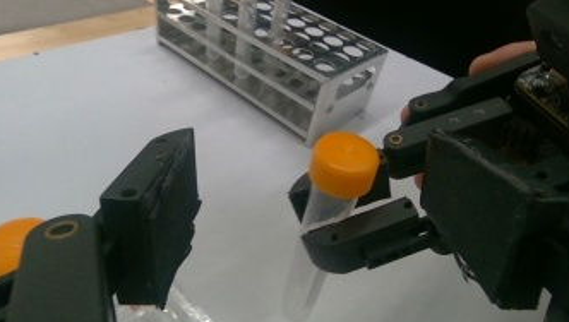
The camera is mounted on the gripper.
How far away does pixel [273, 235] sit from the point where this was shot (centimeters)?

26.8cm

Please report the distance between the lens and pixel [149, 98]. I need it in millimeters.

362mm

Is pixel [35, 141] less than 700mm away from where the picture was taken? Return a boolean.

true

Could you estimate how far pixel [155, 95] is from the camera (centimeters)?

36.8cm

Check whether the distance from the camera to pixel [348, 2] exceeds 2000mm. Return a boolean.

false

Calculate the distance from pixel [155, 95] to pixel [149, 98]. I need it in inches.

0.3in

